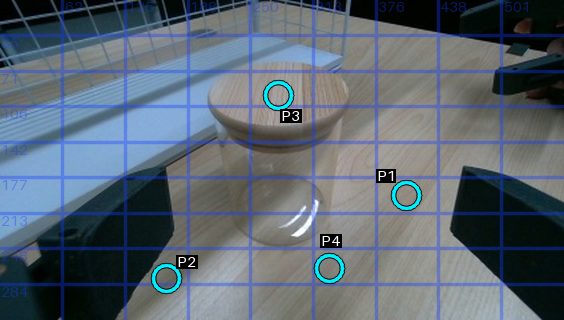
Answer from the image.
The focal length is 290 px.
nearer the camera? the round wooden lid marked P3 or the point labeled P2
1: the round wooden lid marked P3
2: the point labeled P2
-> 1: the round wooden lid marked P3
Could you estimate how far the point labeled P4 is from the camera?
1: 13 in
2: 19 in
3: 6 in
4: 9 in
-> 3: 6 in
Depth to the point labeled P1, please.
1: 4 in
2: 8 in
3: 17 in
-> 2: 8 in
